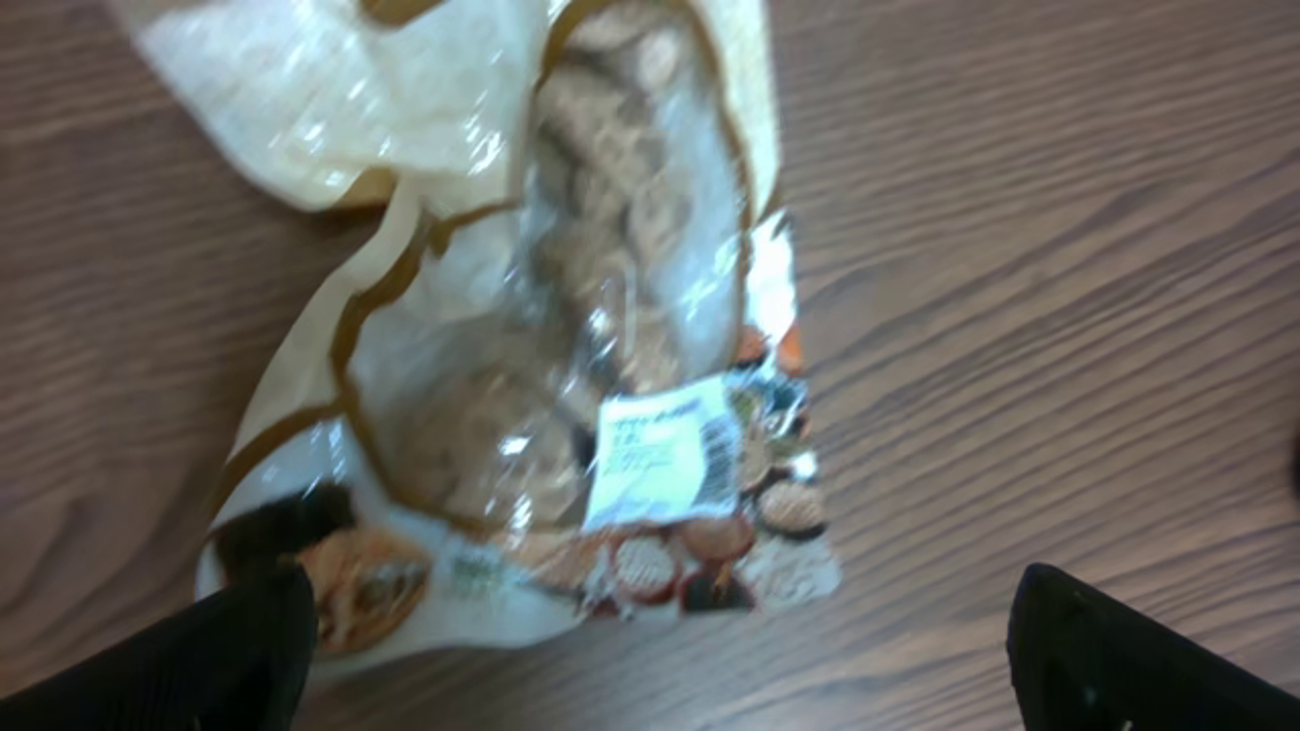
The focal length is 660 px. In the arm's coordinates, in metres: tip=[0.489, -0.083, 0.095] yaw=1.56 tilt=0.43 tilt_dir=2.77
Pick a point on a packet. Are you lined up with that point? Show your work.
Packet: at (521, 463)
Where the gripper would land: (607, 496)
Gap right in the image ≈ -0.020 m
Gap up in the image ≈ 0.009 m
Image right, in the arm's axes = (cos(yaw), sin(yaw)) = (cos(1.56), sin(1.56)) = (0.011, 1.000)
Image up, in the arm's axes = (-sin(yaw), cos(yaw)) = (-1.000, 0.011)
Move = gap right × image right + gap up × image up = -0.020 × (0.011, 1.000) + 0.009 × (-1.000, 0.011) = (-0.009, -0.020) m
New position = tip + move = (0.489, -0.083) + (-0.009, -0.020) = (0.480, -0.103) m
Distance to move = √((-0.009)² + (-0.020)²) = 0.022 m
Lined up (within 0.02 m)? 0.022 ≥ 0.02, so no
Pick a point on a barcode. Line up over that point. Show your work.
Barcode: at (720, 437)
Where the gripper would land: (607, 496)
Gap right in the image ≈ 0.031 m
Gap up in the image ≈ 0.011 m
Image right, in the arm's axes = (cos(yaw), sin(yaw)) = (cos(1.56), sin(1.56)) = (0.011, 1.000)
Image up, in the arm's axes = (-sin(yaw), cos(yaw)) = (-1.000, 0.011)
Move = gap right × image right + gap up × image up = 0.031 × (0.011, 1.000) + 0.011 × (-1.000, 0.011) = (-0.011, 0.031) m
New position = tip + move = (0.489, -0.083) + (-0.011, 0.031) = (0.478, -0.052) m
Distance to move = √((-0.011)² + 0.031²) = 0.033 m
Lined up before the move (within 0.02 m)? 0.033 ≥ 0.02, so no
